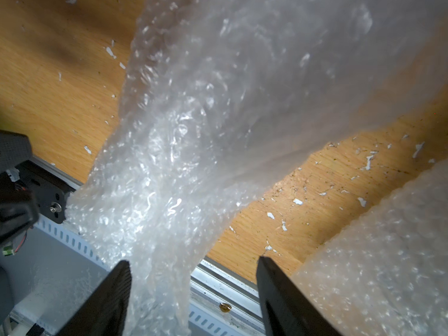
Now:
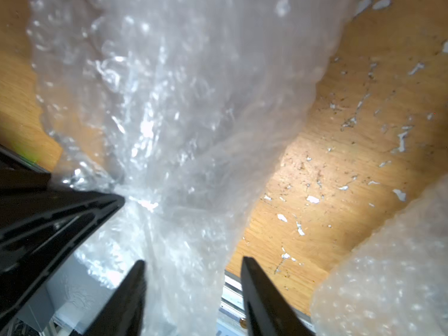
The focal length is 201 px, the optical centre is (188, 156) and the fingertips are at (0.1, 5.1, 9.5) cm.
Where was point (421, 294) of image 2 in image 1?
[374, 274]
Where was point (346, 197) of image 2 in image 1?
[323, 201]
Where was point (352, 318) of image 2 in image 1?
[323, 294]
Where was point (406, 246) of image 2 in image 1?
[367, 239]
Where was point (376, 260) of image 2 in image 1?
[344, 250]
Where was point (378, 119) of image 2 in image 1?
[354, 144]
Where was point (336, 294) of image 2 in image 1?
[311, 277]
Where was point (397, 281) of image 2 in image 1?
[358, 265]
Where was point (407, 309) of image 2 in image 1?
[364, 285]
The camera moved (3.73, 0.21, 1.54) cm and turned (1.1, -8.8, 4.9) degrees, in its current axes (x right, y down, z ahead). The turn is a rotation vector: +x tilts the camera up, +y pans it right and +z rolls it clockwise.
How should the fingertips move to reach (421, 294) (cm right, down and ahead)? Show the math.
Same point in image 1: (374, 274)
Lens distortion: small
Corrected for the turn = (374, 274) rotated by (-1.1, 8.8, -4.9) degrees = (457, 281)
Disparity in x = 457 - 421 = 36 px
Pixels from centre = 457 - 188 = 269 px
Depth = (focal length · move right - pixels from centre · move ahead) / disparity = (201 · 3.73 - 269 · 1.54) / 36 = (749.73 - 414.26) / 36 = 335.47 / 36 = 9.3 cm
Right of the camera ≈ 10.9 cm
Down from the camera ≈ 6.0 cm
From the fingertips = (right, down, depth) - fingertips = (10.9, 6.0, 9.3) - (0.1, 5.1, 9.5) = (10.8, 0.9, -0.2) cm
Would closing now pinch that exact spot? no
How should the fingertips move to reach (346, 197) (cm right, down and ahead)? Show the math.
Same point in image 1: (323, 201)
Lens distortion: small
Corrected for the turn = (323, 201) rotated by (-1.1, 8.8, -4.9) degrees = (378, 197)
Disparity in x = 378 - 346 = 32 px
Pixels from centre = 378 - 188 = 190 px
Depth = (focal length · move right - pixels from centre · move ahead) / disparity = (201 · 3.73 - 190 · 1.54) / 32 = (749.73 - 292.6) / 32 = 457.13 / 32 = 14.3 cm
Right of the camera ≈ 11.3 cm
Down from the camera ≈ 2.7 cm
From the fingertips = (right, down, depth) - fingertips = (11.3, 2.7, 14.3) - (0.1, 5.1, 9.5) = (11.2, -2.4, 4.8) cm
Would closing now pinch that exact spot? no
